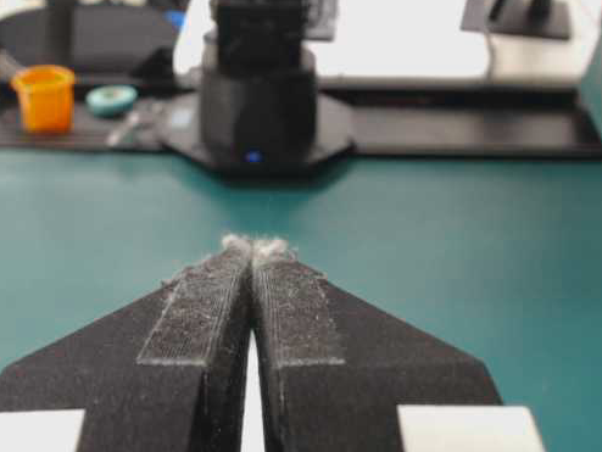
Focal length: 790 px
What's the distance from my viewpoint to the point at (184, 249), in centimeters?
I'd say 68.7 cm.

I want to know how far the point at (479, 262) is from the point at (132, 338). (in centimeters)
Straight line: 62.0 cm.

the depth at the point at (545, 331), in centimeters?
Somewhere near 61.1 cm.

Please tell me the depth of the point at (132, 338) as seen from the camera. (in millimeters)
About 97 mm from the camera.

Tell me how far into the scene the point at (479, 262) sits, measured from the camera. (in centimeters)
I'd estimate 69.1 cm.

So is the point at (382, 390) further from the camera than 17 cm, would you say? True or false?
False.

